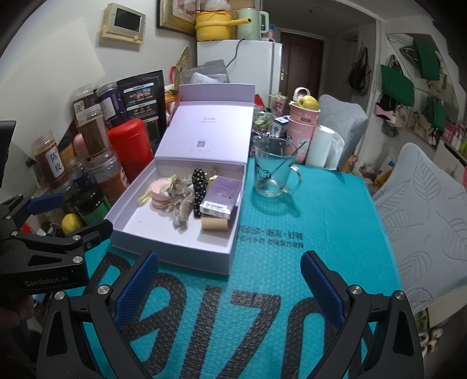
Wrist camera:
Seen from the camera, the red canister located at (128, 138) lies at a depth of 337 mm.
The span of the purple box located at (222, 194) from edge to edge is 52 mm.
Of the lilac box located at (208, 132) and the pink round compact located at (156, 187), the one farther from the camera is the lilac box.
